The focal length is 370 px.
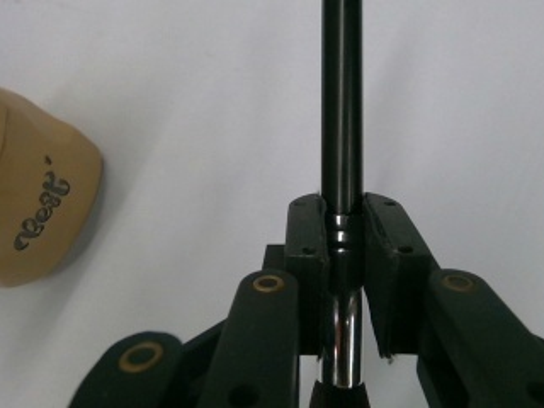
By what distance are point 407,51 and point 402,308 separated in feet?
0.487

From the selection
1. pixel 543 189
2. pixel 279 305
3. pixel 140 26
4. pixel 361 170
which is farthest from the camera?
pixel 140 26

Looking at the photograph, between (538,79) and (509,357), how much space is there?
16.9 cm

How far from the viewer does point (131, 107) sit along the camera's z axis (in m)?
0.197

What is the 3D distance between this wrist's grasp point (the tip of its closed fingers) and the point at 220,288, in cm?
8.1

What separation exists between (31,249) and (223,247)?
3.06 inches

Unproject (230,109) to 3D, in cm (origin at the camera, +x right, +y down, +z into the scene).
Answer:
(-2.0, -4.7, 18.8)

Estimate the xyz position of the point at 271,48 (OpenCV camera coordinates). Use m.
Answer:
(0.000, -0.080, 0.190)

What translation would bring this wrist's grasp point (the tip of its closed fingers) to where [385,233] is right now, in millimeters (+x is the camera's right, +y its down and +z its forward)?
(5, -1, -33)

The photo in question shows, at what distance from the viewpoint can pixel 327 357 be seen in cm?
8.6

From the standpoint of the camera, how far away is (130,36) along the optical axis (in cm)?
20.5

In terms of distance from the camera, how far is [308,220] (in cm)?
8.4

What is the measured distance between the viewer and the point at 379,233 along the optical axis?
0.081m

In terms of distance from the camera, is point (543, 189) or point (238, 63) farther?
point (238, 63)

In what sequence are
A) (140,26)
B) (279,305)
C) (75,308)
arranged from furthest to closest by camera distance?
(140,26) > (75,308) > (279,305)

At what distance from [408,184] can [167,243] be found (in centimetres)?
11.7

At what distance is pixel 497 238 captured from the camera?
0.508 ft

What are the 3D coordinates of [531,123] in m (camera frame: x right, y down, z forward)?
(0.121, -0.038, 0.161)

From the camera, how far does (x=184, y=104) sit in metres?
0.192

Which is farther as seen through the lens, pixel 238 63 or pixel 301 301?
pixel 238 63

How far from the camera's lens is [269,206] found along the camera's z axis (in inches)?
6.90

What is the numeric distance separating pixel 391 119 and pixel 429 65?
3.4 cm

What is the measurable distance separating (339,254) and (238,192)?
98 mm

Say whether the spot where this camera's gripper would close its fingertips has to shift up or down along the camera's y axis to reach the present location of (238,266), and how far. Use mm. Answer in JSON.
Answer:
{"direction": "down", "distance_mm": 21}

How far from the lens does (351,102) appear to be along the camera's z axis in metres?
0.084

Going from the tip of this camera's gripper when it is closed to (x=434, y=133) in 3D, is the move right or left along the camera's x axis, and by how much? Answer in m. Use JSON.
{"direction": "right", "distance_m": 0.057}

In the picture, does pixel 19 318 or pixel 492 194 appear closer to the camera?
pixel 492 194
